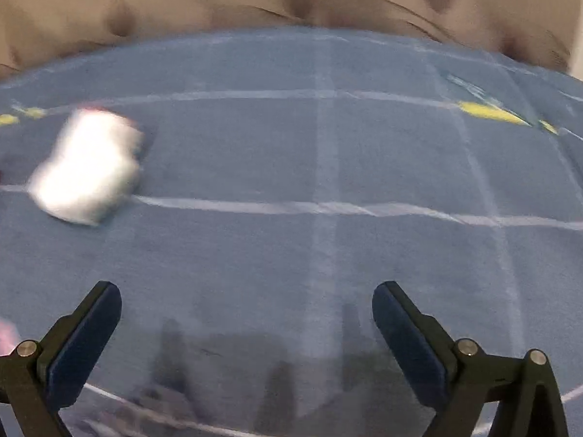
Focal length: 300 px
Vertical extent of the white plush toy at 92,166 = 3.5 cm
